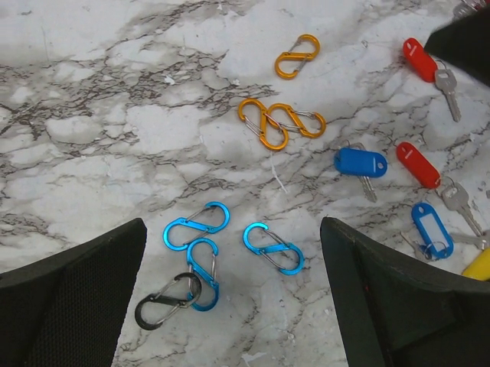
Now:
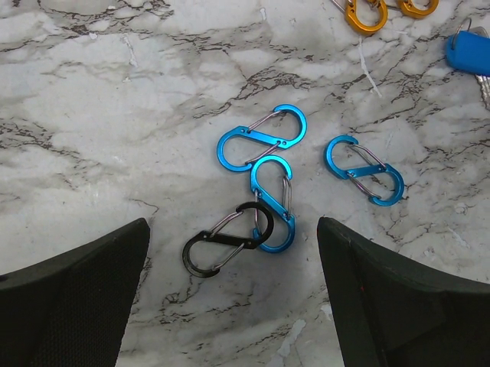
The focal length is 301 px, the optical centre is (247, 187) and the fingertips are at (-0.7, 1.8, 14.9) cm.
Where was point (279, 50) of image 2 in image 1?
[212, 162]
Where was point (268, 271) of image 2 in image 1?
[199, 325]
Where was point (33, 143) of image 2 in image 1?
[35, 231]
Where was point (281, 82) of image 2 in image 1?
[212, 185]
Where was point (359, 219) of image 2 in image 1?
[271, 285]
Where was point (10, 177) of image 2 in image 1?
[16, 255]
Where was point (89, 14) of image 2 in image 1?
[82, 143]
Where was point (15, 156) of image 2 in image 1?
[21, 240]
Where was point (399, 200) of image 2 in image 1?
[302, 270]
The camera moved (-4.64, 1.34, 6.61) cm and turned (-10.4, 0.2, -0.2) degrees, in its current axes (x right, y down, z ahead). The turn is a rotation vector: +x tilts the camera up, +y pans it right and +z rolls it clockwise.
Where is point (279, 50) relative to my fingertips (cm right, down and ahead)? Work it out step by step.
Match in image 1: (212, 162)
Lens distortion: small
Corrected for the turn = (212, 162) rotated by (10.4, -0.2, 0.2) degrees = (210, 105)
Shift in x = 210 - 279 = -69 px
Pixels from centre = 210 - 247 = -37 px
Depth = (focal length × move right - pixels from centre × move ahead) / shift = (301 × (-4.64) - (-37) × 6.61) / (-69) = (-1396.64 - (-244.57)) / (-69) = -1152.07 / (-69) = 16.7 cm
Right of the camera = (x - centre x) × depth / focal length = (279 - 247) × 16.7 / 301 = 1.8 cm
Down from the camera = (y - centre y) × depth / focal length = (50 - 187) × 16.7 / 301 = -7.6 cm
From the fingertips = (right, down, depth) - fingertips = (1.8, -7.6, 16.7) - (-0.7, 1.8, 14.9) = (2.5, -9.4, 1.8) cm
Would closing now pinch that exact spot? no
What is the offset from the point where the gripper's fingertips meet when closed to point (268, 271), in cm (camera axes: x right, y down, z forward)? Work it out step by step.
Match in image 1: (199, 325)
Lens distortion: small
Corrected for the turn = (199, 325) rotated by (10.4, -0.2, 0.2) degrees = (201, 263)
Shift in x = 201 - 268 = -67 px
Pixels from centre = 201 - 247 = -46 px
Depth = (focal length × move right - pixels from centre × move ahead) / shift = (301 × (-4.64) - (-46) × 6.61) / (-67) = (-1396.64 - (-304.06)) / (-67) = -1092.58 / (-67) = 16.3 cm
Right of the camera = (x - centre x) × depth / focal length = (268 - 247) × 16.3 / 301 = 1.1 cm
Down from the camera = (y - centre y) × depth / focal length = (271 - 187) × 16.3 / 301 = 4.5 cm
From the fingertips = (right, down, depth) - fingertips = (1.1, 4.5, 16.3) - (-0.7, 1.8, 14.9) = (1.8, 2.7, 1.4) cm
Would closing now pinch that exact spot? no
